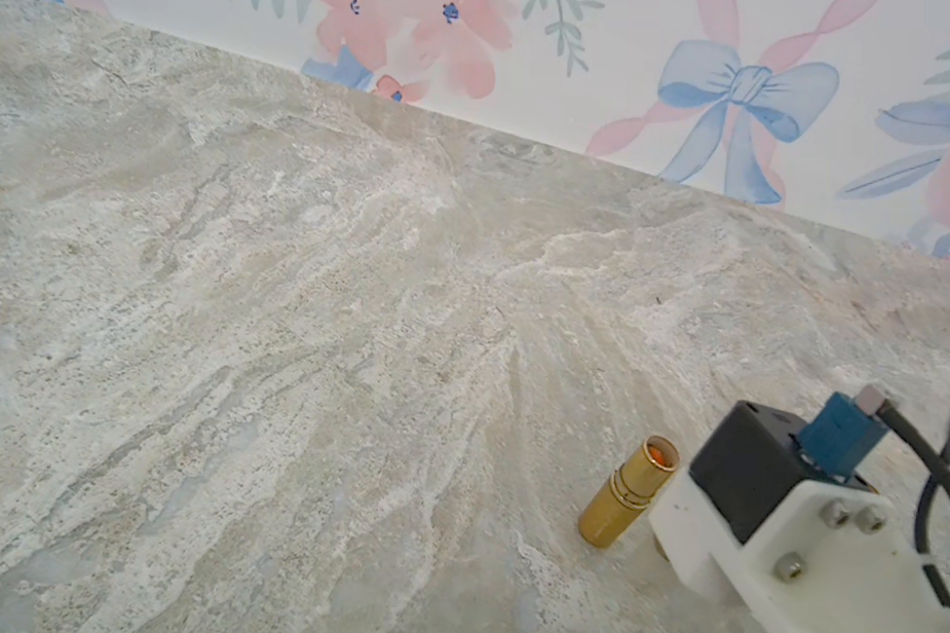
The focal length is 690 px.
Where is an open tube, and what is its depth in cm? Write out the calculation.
Position in the image: (630, 489)
Opposite edges: (585, 540), (672, 444)
Apparent span = sqrt((672 - 585)^2 + (540 - 444)^2) = 130 px
Physical span: about 5.8 cm
Distance = focal length * physical span / apparent span = 690 * 5.8 / 130 = 30.8 cm
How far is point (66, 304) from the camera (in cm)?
30.5
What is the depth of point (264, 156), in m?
0.41
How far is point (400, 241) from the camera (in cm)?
40.3
